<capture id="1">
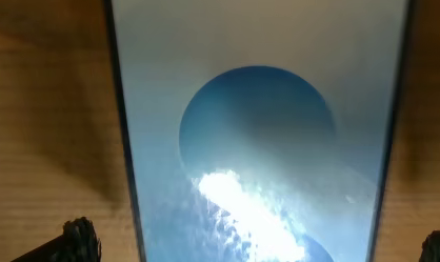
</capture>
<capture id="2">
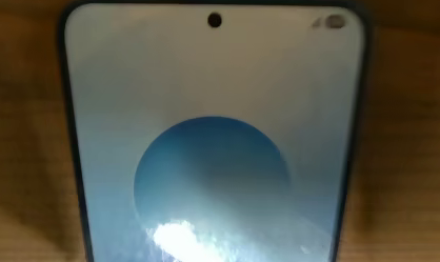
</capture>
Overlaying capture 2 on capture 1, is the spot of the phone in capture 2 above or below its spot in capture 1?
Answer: Below.
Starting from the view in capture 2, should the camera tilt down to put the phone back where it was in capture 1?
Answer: Yes.
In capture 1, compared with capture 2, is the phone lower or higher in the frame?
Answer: Higher.
